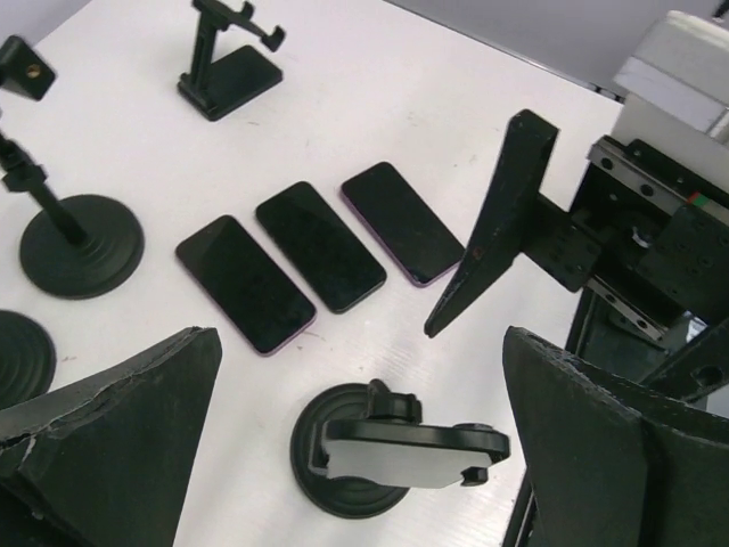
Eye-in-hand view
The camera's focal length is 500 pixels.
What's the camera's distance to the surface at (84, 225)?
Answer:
About 18.9 inches.
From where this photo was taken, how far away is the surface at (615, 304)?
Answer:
About 10.3 inches.
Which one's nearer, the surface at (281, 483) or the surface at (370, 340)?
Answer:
The surface at (281, 483).
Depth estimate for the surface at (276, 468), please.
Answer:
About 16.5 inches.
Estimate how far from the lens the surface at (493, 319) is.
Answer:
About 19.7 inches.
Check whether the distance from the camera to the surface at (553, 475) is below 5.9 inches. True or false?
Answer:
True.
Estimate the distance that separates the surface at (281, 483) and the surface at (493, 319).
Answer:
About 10.0 inches.
